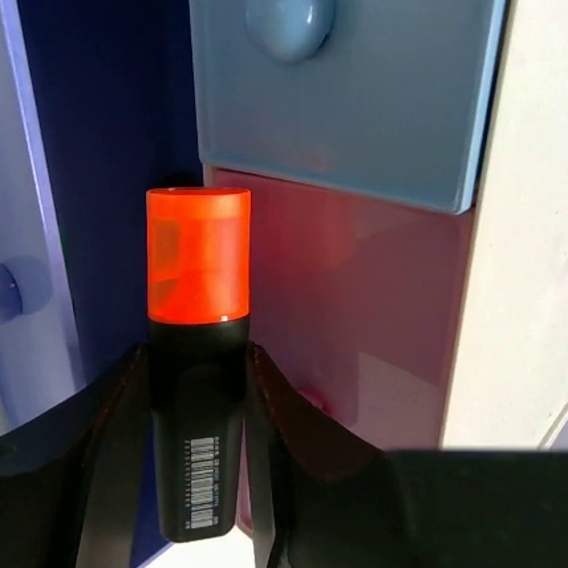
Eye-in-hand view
Horizontal alignment with the drawer at (376, 113) requires moving which way, left or right?
right

how much further forward from the fingertips to the drawer at (376, 113)
(Unit: cm)
~1.5 centimetres

